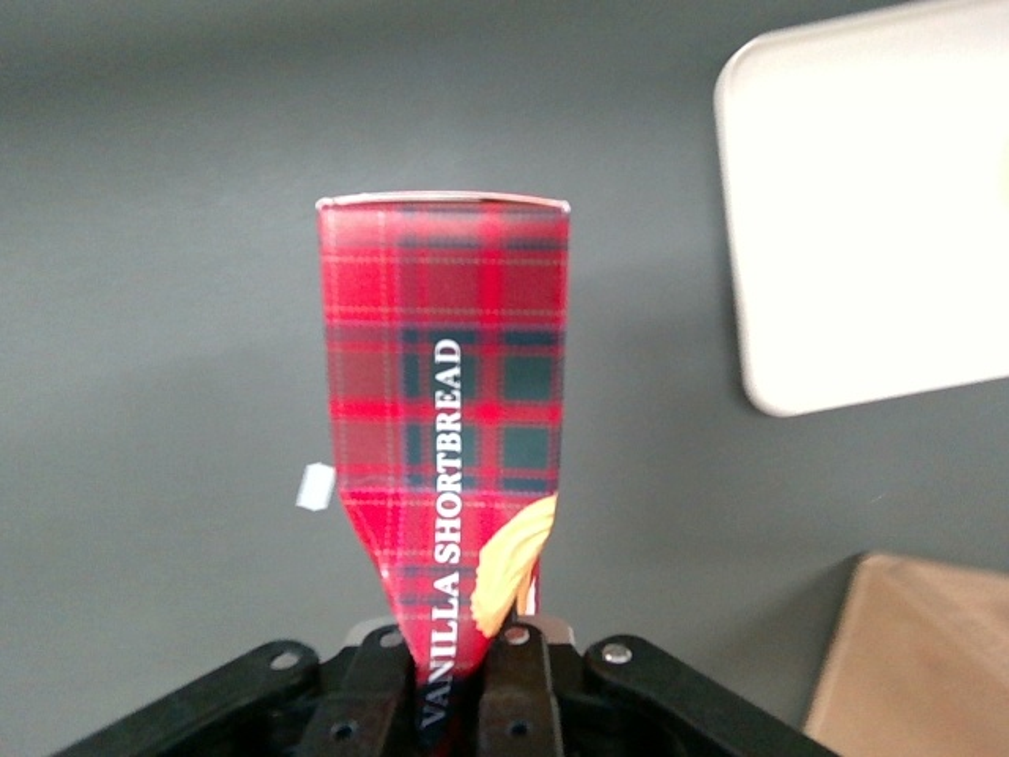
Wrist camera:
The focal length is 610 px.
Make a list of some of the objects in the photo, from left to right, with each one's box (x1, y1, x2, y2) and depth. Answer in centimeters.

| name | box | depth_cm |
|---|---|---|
| small white paper piece | [296, 462, 336, 513] | 48.4 |
| white plastic tray | [716, 0, 1009, 416] | 42.9 |
| brown cardboard box | [806, 554, 1009, 757] | 42.5 |

